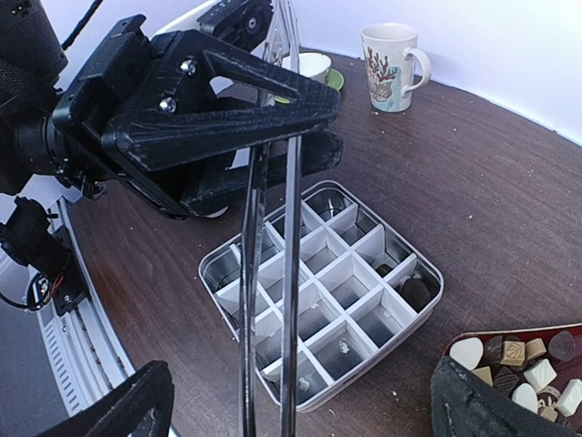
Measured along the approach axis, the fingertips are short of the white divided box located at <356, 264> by 18.6 cm.
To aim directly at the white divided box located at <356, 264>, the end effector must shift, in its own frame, down.
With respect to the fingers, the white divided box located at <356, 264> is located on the right.
